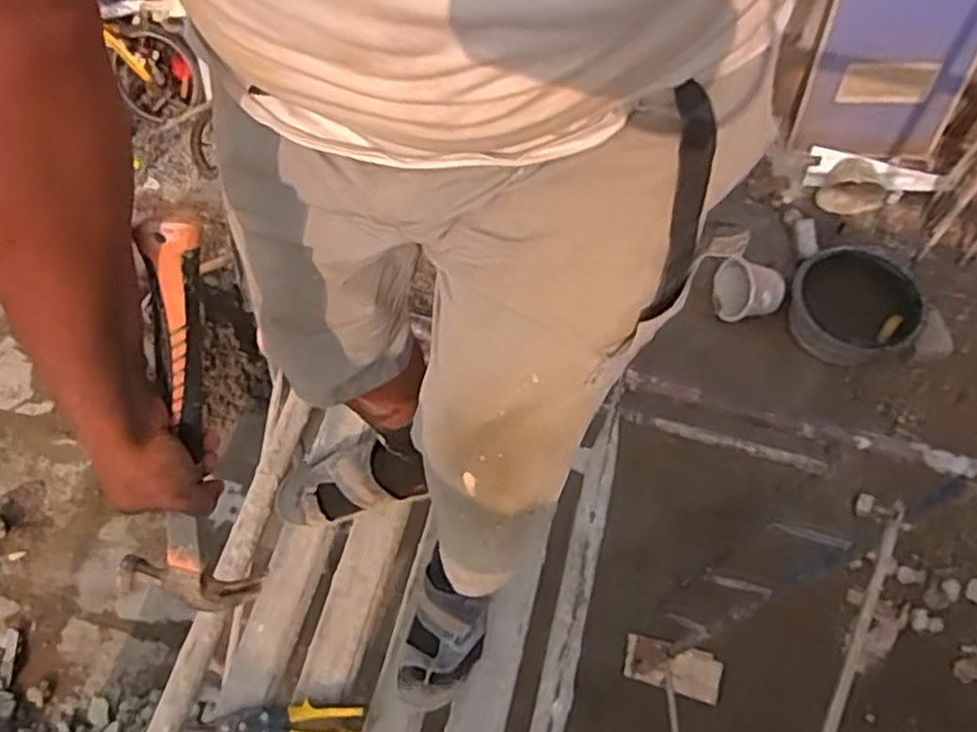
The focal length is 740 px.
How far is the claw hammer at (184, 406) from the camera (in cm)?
50.9
